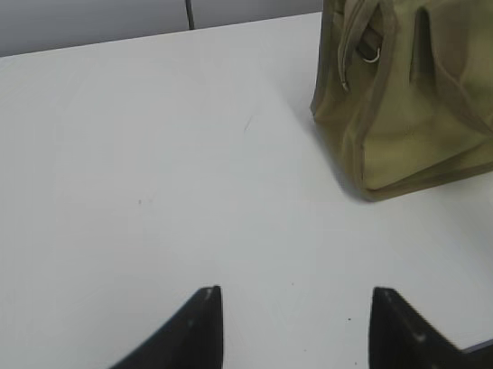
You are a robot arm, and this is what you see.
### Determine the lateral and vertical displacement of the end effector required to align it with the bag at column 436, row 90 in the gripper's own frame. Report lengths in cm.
The alignment correction needed for the bag at column 436, row 90 in the end effector's frame is 12.2 cm to the right and 2.5 cm up.

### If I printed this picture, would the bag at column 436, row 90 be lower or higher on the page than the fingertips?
In the picture, the bag at column 436, row 90 appears higher than the fingertips.

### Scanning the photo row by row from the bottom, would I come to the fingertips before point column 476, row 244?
Yes.

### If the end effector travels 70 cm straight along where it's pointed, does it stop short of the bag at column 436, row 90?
No

